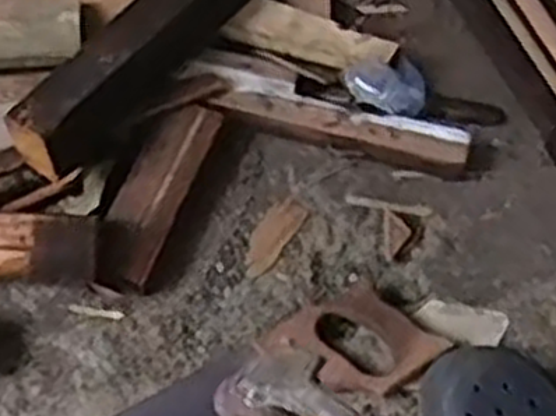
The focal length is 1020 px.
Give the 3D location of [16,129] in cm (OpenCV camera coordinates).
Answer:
(-21.5, -6.5, 84.1)

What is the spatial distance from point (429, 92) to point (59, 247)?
0.374 m

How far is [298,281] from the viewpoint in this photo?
915 mm

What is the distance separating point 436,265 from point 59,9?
414 mm

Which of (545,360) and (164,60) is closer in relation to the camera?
(545,360)

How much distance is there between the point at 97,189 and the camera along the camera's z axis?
0.927 meters

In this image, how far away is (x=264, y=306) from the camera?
901 mm

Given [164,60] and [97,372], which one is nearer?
[97,372]

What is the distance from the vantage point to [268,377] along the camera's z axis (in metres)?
0.424

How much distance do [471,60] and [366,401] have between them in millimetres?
354

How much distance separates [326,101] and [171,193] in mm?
167

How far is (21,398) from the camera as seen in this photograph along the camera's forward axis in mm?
870

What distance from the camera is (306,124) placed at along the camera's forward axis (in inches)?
36.46

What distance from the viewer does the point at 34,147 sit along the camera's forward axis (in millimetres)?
842

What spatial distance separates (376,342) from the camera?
87.7 cm

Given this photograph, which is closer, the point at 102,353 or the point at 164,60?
the point at 102,353

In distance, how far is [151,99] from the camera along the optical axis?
96.2 cm

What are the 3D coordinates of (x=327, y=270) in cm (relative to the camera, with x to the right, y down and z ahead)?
(4.5, 5.6, 92.5)

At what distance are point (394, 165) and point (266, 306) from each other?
175mm

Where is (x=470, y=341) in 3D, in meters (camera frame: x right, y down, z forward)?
(0.164, 0.114, 0.874)

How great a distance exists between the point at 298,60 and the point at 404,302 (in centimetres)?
24.6
